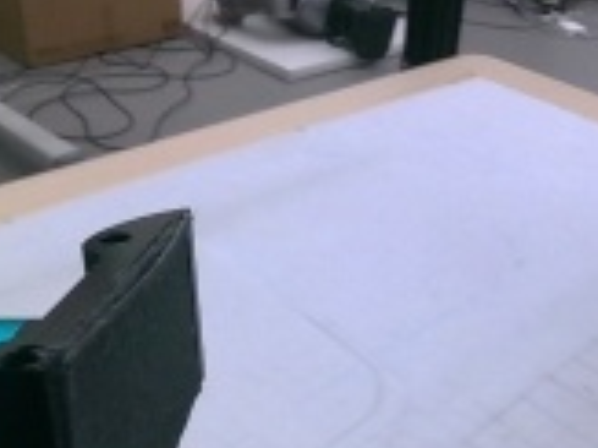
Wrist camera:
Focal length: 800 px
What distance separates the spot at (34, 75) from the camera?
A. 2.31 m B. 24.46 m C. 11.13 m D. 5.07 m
A. 2.31 m
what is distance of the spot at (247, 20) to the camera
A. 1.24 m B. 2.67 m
B. 2.67 m
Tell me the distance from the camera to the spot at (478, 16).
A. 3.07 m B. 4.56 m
A. 3.07 m
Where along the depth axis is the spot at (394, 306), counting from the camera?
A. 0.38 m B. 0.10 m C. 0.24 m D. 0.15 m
A. 0.38 m
